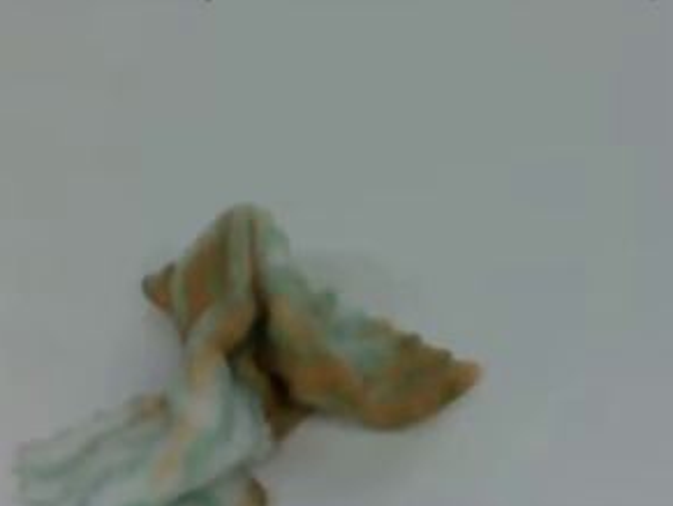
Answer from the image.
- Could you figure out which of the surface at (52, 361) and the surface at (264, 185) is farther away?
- the surface at (264, 185)
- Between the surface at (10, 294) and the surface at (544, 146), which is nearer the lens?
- the surface at (10, 294)
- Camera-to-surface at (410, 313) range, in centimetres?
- 42 centimeters
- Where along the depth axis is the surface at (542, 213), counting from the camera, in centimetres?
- 46 centimeters
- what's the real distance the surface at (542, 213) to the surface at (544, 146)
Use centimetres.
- 4 centimeters
